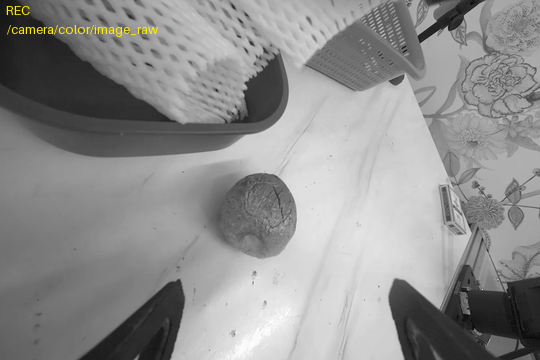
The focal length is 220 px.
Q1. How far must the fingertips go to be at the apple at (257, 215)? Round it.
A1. 5 centimeters

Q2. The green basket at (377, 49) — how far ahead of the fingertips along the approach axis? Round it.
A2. 22 centimeters

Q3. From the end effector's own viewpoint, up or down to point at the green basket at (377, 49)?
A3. up

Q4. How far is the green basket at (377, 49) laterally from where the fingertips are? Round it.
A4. 10 centimeters to the right

